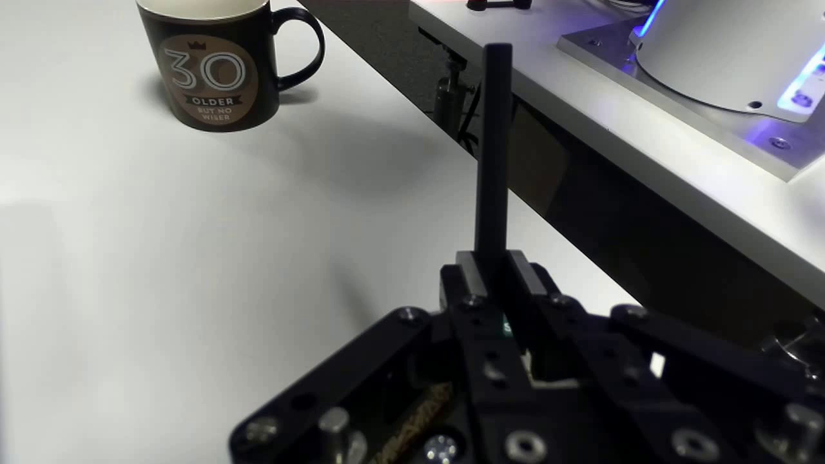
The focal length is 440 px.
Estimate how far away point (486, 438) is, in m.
0.071
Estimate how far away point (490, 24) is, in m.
0.508
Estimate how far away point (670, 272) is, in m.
0.564
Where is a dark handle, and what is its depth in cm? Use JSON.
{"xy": [310, 69], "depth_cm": 37.1}
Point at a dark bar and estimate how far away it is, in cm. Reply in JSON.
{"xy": [497, 97], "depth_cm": 16.2}
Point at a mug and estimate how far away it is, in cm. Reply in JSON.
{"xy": [210, 34], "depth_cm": 29.8}
